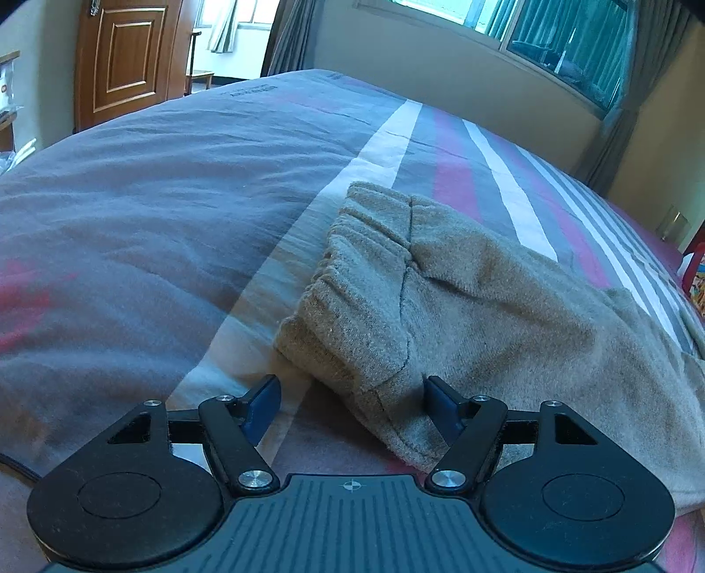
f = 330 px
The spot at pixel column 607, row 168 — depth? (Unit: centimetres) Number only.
133.7
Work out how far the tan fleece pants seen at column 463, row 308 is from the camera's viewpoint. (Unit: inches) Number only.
6.1
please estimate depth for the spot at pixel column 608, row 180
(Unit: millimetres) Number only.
1384
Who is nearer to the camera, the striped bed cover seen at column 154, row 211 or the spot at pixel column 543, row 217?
striped bed cover seen at column 154, row 211
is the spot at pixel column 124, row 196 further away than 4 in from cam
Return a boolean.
true
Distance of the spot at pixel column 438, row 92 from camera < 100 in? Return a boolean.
true
